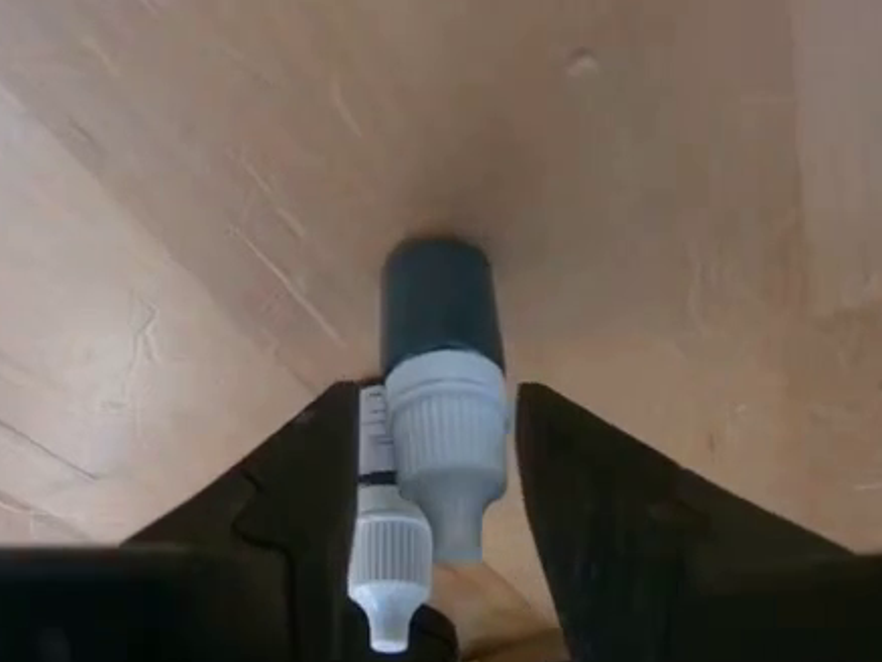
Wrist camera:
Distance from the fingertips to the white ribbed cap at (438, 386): 18 mm.
